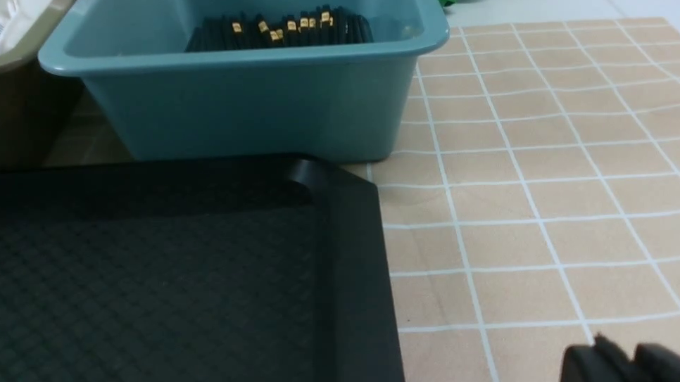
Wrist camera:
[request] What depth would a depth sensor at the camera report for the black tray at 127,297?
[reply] 323 mm.
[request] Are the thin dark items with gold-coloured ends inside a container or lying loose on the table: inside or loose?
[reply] Inside
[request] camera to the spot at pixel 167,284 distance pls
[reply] 330 mm.
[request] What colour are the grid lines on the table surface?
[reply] White
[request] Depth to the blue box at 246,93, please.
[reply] 371 mm.
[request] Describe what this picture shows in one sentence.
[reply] A black tray and a blue bin holding thin black items with gold-coloured ends sit on a brown surface marked with a grid of white lines.
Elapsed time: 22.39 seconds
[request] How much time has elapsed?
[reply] The elapsed time is 22.39 seconds.
